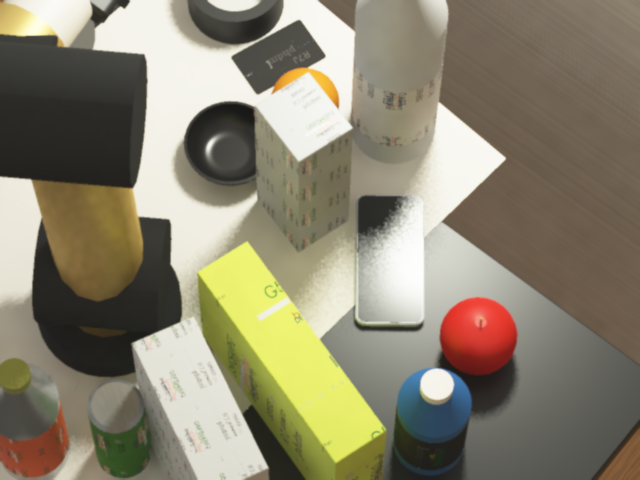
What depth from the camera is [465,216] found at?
3.44 m

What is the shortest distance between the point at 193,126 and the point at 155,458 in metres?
0.35

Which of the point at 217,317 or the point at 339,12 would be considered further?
the point at 339,12

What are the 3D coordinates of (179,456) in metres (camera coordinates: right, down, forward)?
(-0.126, 0.194, 2.262)

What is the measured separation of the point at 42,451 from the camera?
7.768ft

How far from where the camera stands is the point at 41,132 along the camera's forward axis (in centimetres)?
201.2

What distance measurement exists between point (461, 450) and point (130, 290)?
355mm

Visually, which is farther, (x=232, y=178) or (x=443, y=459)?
(x=232, y=178)

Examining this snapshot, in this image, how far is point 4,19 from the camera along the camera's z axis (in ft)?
7.33

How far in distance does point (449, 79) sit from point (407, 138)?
0.63 metres

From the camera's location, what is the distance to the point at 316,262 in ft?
8.32

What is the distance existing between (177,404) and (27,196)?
1.374ft

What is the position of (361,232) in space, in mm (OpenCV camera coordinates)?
(42, -8, 2541)

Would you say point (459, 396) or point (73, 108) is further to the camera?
point (459, 396)

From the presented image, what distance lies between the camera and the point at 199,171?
2.54 metres

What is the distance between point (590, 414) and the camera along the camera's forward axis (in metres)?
2.47

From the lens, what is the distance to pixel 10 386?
2265 mm
